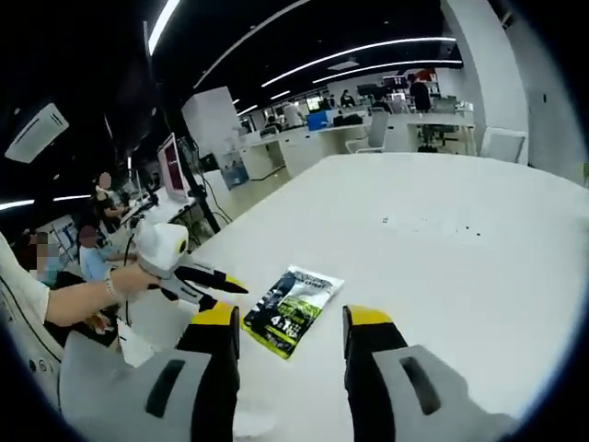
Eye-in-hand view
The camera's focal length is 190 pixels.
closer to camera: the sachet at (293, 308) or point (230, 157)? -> sachet at (293, 308)
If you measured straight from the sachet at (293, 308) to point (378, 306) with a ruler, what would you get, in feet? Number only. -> 0.4
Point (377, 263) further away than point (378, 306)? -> yes
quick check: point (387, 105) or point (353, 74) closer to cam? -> point (387, 105)
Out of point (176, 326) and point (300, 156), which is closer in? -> point (176, 326)
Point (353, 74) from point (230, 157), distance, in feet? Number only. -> 12.7
